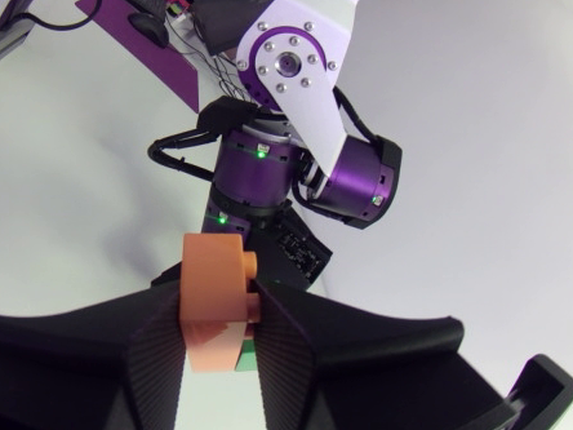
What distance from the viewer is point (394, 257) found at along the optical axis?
782 millimetres

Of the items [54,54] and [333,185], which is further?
[54,54]

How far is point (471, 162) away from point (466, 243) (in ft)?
0.80

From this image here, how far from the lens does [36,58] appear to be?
204mm

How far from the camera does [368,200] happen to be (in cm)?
19.3

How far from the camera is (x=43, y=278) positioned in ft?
0.50

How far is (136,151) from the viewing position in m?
0.32

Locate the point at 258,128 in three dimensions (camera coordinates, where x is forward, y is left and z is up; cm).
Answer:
(17.2, 1.6, 5.2)

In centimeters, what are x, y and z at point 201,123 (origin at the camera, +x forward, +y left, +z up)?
(17.6, 5.3, 5.9)

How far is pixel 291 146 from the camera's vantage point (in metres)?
0.18

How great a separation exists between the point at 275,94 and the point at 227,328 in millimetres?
118

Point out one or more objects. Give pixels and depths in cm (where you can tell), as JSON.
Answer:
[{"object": "green brick", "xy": [247, 360]}, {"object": "orange brick", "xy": [213, 279], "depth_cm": 10.6}]

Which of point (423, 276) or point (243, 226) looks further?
point (423, 276)

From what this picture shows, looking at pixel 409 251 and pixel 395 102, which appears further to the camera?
pixel 395 102

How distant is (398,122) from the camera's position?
0.91 meters

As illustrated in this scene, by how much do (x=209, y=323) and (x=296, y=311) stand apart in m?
0.04

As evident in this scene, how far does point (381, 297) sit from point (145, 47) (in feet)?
2.72

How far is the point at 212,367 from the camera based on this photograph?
12.7 centimetres
